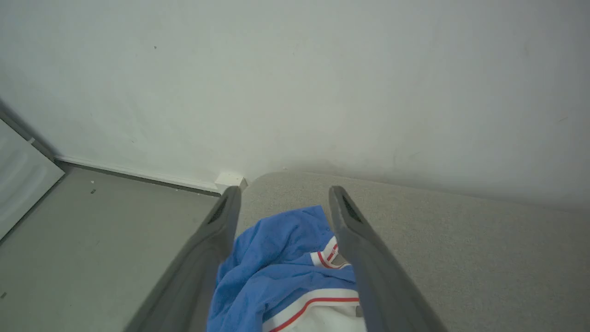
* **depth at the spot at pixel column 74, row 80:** 23.1 in.
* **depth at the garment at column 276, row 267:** 11.9 in.
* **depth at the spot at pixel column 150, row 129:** 26.5 in.
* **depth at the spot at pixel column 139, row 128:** 27.0 in.
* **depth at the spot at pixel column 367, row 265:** 2.6 in.
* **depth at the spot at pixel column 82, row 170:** 42.1 in.
